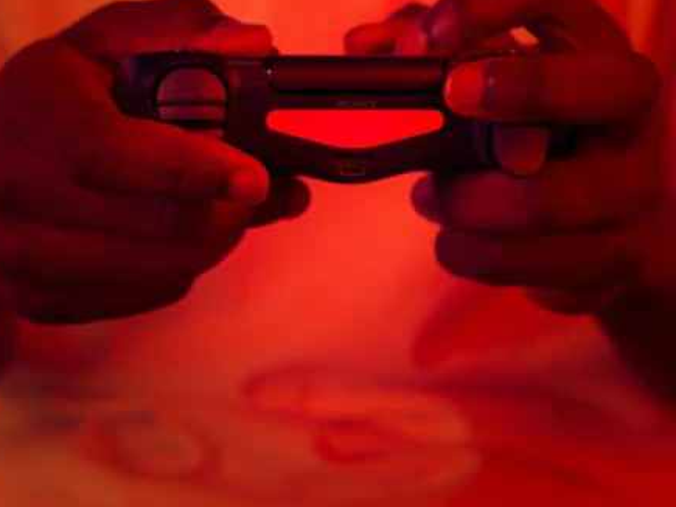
Judge whether the game controller at (345,125) lies more than 28 centimeters away from the camera. Return JSON. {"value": true}
Next: the point at (435,342) or the point at (95,266), which is closer to the camera? Return JSON. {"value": "point at (95,266)"}
Next, the distance between the game controller at (345,125) and the point at (616,176). (Unit: centimetres) Return JSON. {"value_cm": 9.8}
closer to camera: the point at (616,176) or the point at (395,403)? Return JSON. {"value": "point at (616,176)"}
How far would I have to move to get from the point at (395,403) to the point at (95,266) in a straight line (centimetres)? Return JSON. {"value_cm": 18.7}
